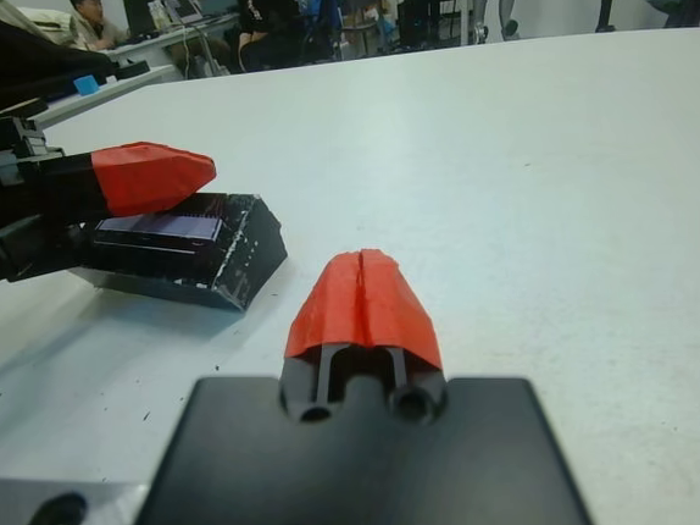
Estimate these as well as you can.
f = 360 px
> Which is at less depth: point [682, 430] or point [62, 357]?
Point [682, 430] is closer to the camera.
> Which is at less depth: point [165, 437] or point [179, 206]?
Point [165, 437] is closer to the camera.
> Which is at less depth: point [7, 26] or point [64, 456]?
Point [64, 456] is closer to the camera.
